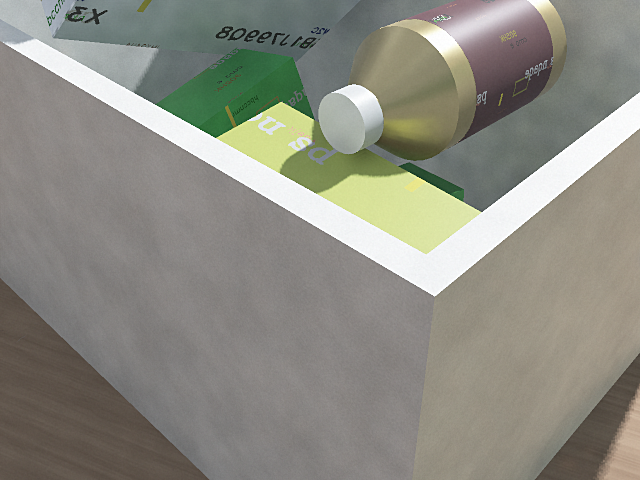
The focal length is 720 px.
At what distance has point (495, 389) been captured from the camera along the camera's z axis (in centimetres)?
26.3

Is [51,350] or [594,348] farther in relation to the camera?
[51,350]

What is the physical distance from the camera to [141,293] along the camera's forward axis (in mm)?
336

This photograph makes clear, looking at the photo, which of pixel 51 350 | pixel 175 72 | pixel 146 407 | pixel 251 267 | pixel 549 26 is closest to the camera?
pixel 251 267

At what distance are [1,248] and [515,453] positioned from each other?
0.351 m

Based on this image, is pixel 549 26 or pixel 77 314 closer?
pixel 549 26

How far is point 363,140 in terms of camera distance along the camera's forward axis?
0.332 m

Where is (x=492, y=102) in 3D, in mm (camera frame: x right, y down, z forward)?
(87, -69, 363)

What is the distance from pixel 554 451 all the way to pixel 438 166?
24.5 centimetres

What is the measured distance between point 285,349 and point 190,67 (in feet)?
1.288

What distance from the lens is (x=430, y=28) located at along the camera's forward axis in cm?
34.6

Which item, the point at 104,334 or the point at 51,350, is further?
the point at 51,350

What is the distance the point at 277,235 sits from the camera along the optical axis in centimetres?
22.7

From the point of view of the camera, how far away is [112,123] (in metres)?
0.274

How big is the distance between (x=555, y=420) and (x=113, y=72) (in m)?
0.393

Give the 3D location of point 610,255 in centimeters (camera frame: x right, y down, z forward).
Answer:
(12.1, 0.6, 30.0)

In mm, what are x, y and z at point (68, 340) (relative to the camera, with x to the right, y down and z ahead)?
(-164, 65, 470)

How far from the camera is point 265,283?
0.247 m

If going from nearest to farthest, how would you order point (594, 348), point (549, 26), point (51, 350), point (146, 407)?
point (594, 348)
point (549, 26)
point (146, 407)
point (51, 350)

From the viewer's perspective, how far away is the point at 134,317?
1.176 feet

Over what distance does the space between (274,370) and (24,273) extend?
0.265 meters

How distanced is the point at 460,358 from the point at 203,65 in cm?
44.6

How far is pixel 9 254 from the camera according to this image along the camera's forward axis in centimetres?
47.5
